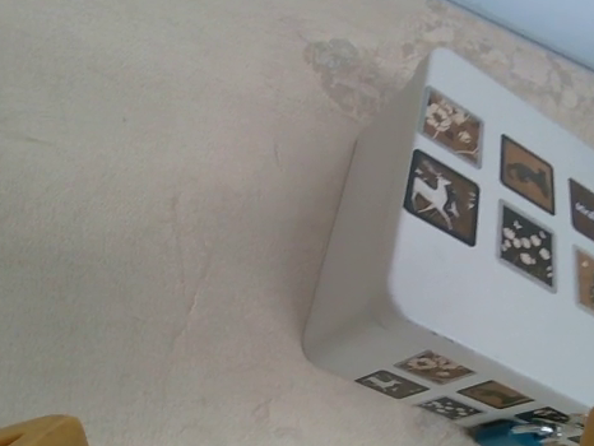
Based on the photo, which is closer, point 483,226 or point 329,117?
point 483,226

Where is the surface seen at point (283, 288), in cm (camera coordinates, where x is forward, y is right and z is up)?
(26.5, -0.7, -3.5)

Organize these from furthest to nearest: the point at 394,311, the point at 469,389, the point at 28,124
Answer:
the point at 28,124, the point at 469,389, the point at 394,311

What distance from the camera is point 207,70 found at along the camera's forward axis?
31.7 centimetres

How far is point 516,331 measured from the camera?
204 mm

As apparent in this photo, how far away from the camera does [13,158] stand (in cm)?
23.8

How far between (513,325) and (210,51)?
24.4 centimetres

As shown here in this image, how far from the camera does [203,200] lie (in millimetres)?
271

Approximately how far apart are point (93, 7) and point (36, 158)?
113mm

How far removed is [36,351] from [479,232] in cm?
19.6

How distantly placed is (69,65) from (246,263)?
0.142 m

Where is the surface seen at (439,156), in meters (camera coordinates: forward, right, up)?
(0.236, 0.068, 0.032)

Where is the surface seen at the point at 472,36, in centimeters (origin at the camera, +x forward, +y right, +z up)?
(49.5, 17.5, 18.6)

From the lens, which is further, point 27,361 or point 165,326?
point 165,326

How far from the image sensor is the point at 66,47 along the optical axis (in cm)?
28.1

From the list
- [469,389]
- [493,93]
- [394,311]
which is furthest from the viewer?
[493,93]

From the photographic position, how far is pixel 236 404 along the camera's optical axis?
0.225 meters

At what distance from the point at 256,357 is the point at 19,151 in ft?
0.487

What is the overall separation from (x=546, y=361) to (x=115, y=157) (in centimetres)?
22.7

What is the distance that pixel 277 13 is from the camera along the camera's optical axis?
375mm

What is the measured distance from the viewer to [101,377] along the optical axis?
0.208 metres

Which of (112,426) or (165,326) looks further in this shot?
(165,326)

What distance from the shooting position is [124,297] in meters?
0.228
